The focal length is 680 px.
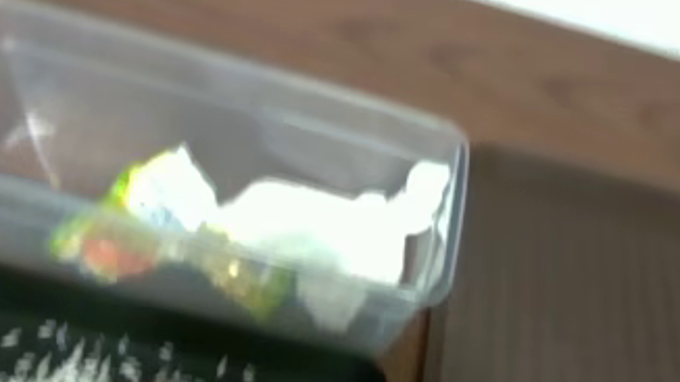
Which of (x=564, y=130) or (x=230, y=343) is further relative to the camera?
(x=564, y=130)

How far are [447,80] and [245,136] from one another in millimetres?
209

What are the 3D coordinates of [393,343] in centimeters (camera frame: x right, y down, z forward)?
(3.5, 9.8, 43.3)

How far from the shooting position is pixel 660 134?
599mm

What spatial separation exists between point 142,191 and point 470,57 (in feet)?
1.081

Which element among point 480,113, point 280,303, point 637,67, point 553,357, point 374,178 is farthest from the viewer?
point 637,67

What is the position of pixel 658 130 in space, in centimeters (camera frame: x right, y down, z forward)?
(29.2, -5.6, 60.2)

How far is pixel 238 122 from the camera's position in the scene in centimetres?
46.5

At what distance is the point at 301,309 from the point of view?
0.377m

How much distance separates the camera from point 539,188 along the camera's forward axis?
0.533 m

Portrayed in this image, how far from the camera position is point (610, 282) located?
48.7 cm

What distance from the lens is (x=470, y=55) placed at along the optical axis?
621mm

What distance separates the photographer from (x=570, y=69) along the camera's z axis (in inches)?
24.96

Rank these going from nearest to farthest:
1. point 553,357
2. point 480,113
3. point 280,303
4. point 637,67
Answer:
point 280,303 → point 553,357 → point 480,113 → point 637,67

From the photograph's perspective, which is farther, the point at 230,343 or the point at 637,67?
the point at 637,67

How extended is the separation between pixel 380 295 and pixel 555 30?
431 millimetres

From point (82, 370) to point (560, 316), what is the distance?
30.9 cm

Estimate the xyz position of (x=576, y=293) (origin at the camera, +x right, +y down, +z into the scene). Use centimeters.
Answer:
(17.2, 7.4, 47.7)

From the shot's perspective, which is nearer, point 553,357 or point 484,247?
point 553,357

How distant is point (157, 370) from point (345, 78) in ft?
0.943

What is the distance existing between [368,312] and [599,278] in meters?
0.215

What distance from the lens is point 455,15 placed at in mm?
653

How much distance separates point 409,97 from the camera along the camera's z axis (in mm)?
575
